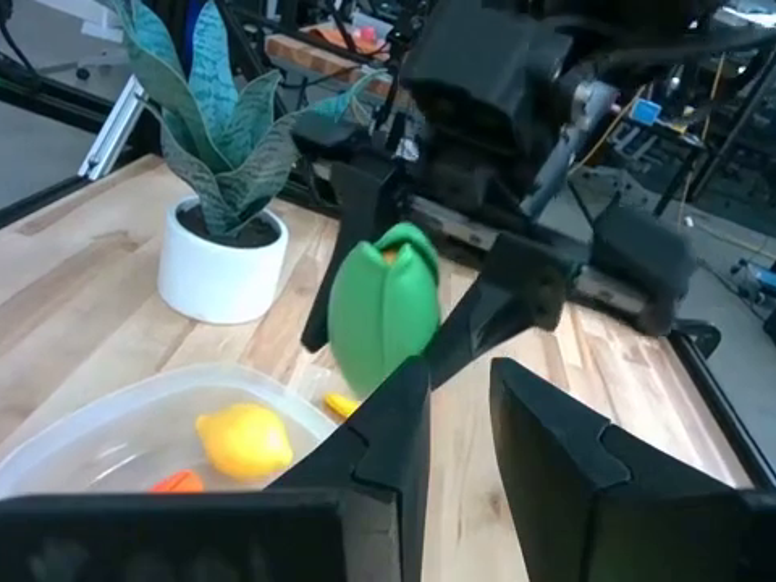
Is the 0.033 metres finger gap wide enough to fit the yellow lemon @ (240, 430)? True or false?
False
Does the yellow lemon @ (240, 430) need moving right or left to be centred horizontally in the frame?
right
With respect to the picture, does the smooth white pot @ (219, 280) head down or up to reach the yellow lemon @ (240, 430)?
down
